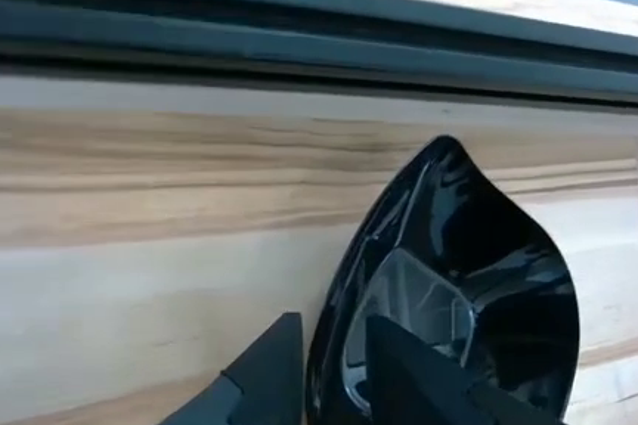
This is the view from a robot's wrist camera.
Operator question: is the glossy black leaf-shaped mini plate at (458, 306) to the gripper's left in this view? No
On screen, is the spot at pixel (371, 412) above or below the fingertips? Below
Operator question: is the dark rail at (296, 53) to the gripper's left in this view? Yes
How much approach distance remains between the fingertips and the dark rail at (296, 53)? 0.023m
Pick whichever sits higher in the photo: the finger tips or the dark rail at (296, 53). The dark rail at (296, 53)
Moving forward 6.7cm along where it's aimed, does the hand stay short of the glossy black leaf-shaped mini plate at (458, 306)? No
